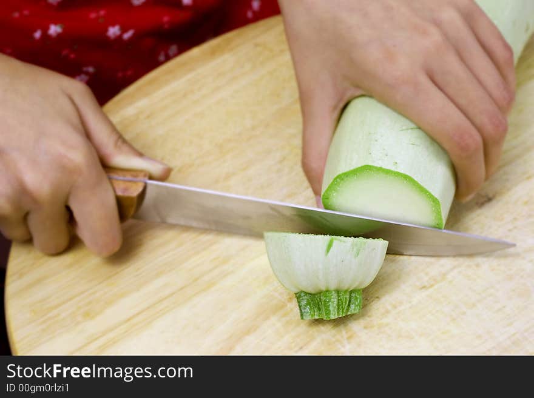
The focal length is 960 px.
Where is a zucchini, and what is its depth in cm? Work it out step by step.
Location: (324, 271)
Edges: (269, 260), (373, 278)
Size in pixels = √((373 − 269)² + (278 − 260)²) = 106 px
Actual size ≈ 5.2 cm
Distance = focal length × actual size ÷ size in pixels = 960 × 5.2 ÷ 106 = 47.1 cm
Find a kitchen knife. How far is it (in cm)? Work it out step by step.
Location: (279, 217)
Edges: (115, 193), (513, 245)
Size in pixels = √((513 − 115)² + (245 − 193)²) = 401 px
Actual size ≈ 21.8 cm
Distance = focal length × actual size ÷ size in pixels = 960 × 21.8 ÷ 401 = 52.2 cm
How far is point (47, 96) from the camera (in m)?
0.53
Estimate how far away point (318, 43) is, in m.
0.52
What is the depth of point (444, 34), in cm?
51.0
